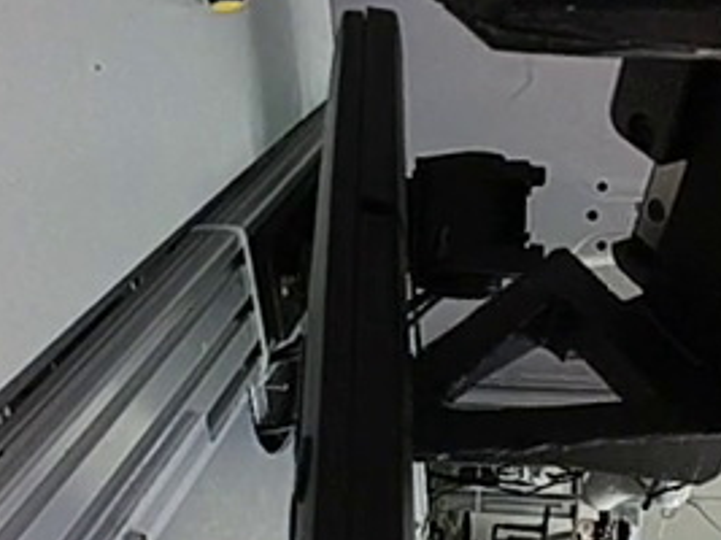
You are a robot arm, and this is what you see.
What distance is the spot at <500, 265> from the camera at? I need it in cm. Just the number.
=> 54.0
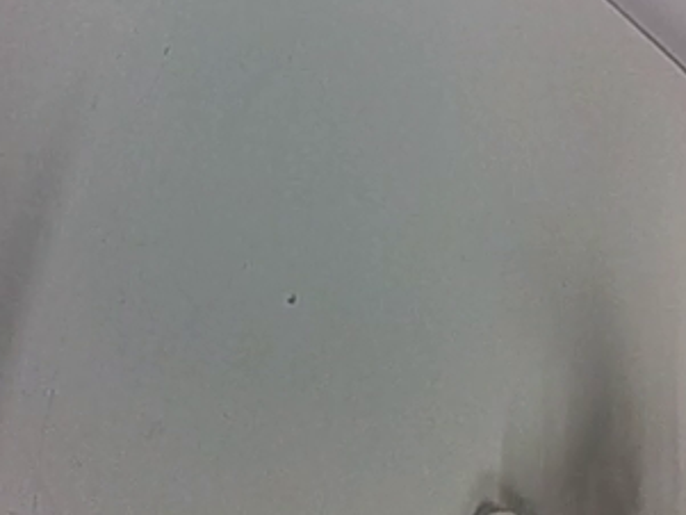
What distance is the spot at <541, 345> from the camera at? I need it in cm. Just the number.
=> 43.7
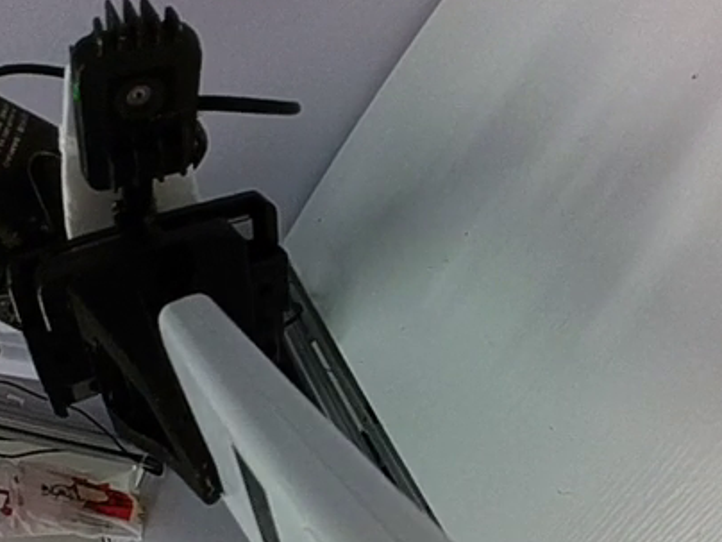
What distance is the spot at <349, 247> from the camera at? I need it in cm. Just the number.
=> 58.1
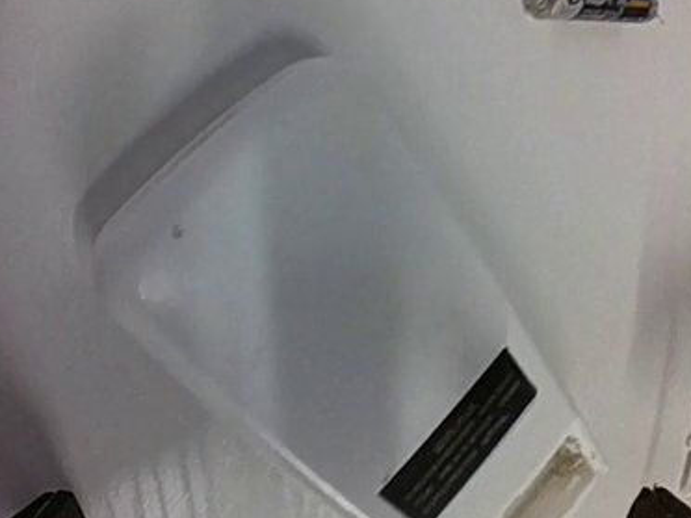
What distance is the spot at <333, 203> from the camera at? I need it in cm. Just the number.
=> 9.7
